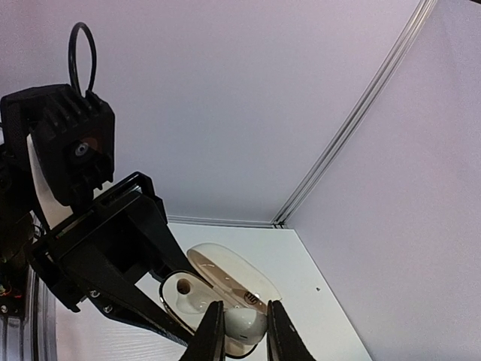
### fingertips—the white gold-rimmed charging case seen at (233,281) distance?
Approximately 18 millimeters.

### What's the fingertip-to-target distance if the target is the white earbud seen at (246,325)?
Approximately 13 millimeters.

